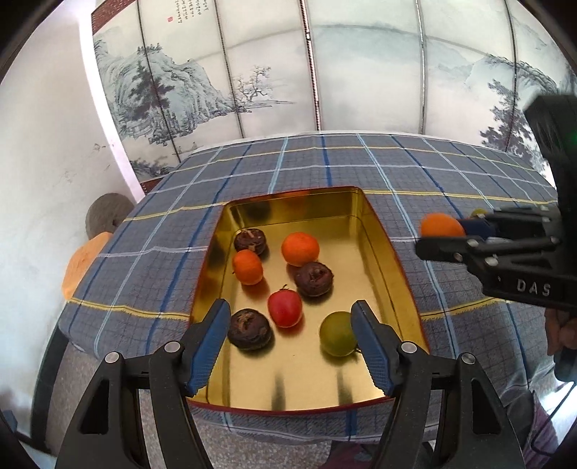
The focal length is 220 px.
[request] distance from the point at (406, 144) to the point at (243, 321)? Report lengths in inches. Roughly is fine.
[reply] Straight line: 23 inches.
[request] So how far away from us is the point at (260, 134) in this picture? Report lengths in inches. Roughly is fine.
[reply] It's 42 inches away.
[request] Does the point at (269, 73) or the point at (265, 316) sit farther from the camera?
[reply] The point at (269, 73) is deeper.
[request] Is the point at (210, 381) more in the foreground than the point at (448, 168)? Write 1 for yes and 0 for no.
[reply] 1
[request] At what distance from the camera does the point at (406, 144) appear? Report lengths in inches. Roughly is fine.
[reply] Its depth is about 19 inches.
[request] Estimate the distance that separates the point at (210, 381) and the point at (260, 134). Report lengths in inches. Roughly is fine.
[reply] The distance is about 46 inches.
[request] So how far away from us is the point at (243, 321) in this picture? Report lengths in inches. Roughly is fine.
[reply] That's 7 inches.
